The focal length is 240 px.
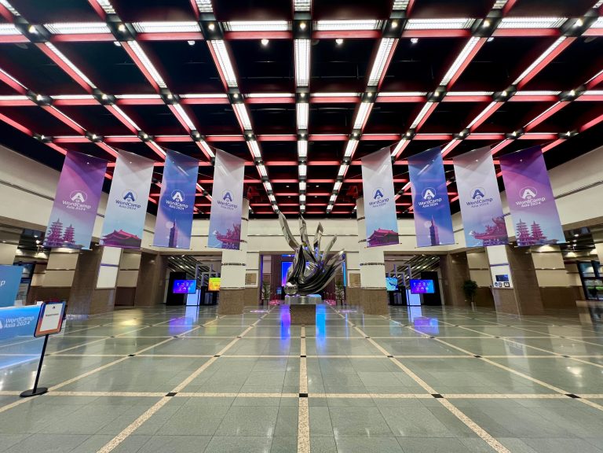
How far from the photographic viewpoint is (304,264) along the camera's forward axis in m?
9.72

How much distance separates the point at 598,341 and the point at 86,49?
50.0ft

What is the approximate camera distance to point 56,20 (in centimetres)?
477

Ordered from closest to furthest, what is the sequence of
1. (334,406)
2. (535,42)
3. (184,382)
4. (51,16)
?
(334,406), (184,382), (51,16), (535,42)

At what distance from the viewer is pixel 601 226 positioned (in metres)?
8.73

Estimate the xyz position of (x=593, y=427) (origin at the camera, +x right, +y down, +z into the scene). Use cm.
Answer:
(312, 214, 254)

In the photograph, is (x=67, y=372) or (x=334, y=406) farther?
(x=67, y=372)

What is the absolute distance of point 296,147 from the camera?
10.1 metres

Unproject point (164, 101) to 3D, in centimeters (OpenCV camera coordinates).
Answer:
(-394, -357, 684)

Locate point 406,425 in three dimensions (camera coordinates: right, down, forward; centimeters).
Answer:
(113, 214, 257)

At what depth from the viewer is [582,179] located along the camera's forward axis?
9086mm

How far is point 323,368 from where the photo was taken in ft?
14.2

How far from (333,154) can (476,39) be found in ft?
19.3

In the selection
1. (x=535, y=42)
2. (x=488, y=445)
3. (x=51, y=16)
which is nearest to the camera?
(x=488, y=445)

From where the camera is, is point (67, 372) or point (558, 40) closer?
point (67, 372)

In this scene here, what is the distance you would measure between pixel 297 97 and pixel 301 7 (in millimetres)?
2211

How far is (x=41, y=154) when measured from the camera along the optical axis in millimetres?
9234

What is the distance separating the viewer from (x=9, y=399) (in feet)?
10.4

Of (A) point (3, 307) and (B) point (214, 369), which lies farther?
(A) point (3, 307)

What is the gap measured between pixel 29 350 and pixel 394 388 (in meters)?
8.17

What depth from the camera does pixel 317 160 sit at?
10.4 metres

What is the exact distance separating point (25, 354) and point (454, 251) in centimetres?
2108

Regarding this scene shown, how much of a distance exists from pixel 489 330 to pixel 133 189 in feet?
42.5
